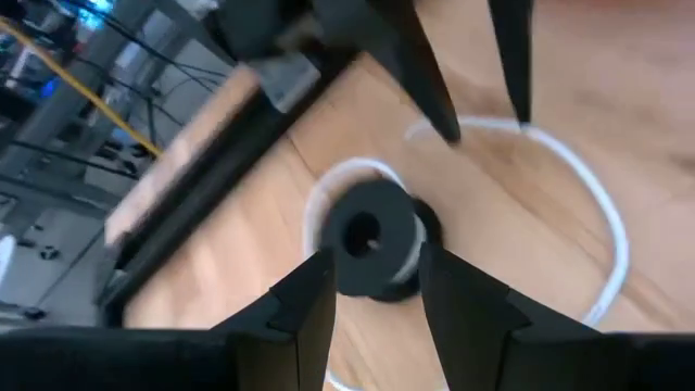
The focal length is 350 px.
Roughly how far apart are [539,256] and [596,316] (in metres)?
0.03

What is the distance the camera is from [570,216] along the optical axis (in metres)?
0.17

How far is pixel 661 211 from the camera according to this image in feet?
0.49

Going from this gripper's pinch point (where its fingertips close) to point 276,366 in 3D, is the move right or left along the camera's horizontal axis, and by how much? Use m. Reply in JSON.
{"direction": "left", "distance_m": 0.020}

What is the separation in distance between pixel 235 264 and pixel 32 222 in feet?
9.79

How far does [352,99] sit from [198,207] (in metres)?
0.18

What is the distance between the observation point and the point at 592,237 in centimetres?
16.1

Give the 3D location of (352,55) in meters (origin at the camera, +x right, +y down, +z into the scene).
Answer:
(0.002, -0.128, 0.313)

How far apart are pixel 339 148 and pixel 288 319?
0.756 ft

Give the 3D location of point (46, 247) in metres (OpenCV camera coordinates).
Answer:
(-2.501, 0.395, 2.858)

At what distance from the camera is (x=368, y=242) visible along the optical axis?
0.21 m

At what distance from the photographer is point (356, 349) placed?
0.677 feet

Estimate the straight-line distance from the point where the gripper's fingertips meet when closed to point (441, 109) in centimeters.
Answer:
8.1

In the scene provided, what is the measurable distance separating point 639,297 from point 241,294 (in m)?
0.25

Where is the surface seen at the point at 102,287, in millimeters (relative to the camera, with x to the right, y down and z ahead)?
(-269, 96, 378)

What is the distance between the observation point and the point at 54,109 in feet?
5.37

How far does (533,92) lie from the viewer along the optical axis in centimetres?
20.4

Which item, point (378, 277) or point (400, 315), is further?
point (400, 315)

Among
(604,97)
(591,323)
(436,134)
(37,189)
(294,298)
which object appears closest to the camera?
(294,298)

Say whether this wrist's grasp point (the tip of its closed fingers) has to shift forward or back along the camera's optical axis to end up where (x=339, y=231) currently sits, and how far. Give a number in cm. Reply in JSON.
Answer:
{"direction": "forward", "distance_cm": 9.3}

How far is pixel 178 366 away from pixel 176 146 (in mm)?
491

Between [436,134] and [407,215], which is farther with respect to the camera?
[436,134]

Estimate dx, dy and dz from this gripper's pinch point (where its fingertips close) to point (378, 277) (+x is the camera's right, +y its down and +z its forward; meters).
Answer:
(0.004, 0.020, 0.067)

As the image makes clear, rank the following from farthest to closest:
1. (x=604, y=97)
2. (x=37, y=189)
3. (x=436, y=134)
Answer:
1. (x=37, y=189)
2. (x=436, y=134)
3. (x=604, y=97)

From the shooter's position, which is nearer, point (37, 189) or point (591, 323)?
point (591, 323)

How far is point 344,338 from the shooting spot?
0.702 feet

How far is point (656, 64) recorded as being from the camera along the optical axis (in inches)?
6.79
